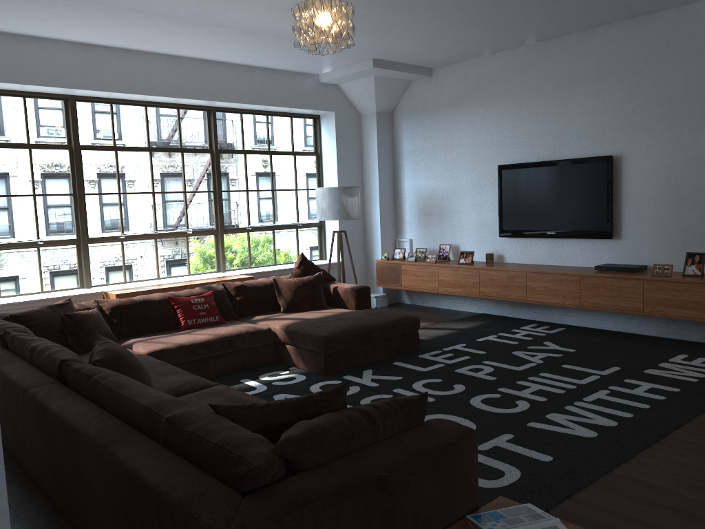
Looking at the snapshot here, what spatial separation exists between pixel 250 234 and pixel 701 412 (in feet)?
17.2

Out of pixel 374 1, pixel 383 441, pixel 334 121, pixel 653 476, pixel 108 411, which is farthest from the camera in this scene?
pixel 334 121

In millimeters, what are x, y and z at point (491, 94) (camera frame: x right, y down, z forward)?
(1578, -1939, 6947)

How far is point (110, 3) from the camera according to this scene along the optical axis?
186 inches

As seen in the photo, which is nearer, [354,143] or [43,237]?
[43,237]

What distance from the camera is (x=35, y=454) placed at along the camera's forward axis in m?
2.96

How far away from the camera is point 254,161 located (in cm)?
750

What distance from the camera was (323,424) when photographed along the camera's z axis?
204 centimetres

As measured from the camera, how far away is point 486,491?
2873 millimetres

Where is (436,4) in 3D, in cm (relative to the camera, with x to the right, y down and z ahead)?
(70, -216, 507)

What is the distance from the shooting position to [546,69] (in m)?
6.41

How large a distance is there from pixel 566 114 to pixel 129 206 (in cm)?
468

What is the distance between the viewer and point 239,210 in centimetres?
739

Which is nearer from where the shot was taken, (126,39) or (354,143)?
(126,39)

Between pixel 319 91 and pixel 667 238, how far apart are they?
14.3 feet

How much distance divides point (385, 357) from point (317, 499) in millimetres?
3611

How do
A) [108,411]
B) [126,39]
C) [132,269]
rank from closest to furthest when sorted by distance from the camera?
[108,411], [126,39], [132,269]

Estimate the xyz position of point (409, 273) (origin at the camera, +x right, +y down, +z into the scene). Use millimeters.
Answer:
(702, 106, 7549)

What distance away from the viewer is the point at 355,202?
7.31 m

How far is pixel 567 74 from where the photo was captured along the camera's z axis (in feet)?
20.5

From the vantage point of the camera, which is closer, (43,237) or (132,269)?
(43,237)

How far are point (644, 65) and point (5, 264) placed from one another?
6277mm

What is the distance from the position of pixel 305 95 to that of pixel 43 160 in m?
3.10
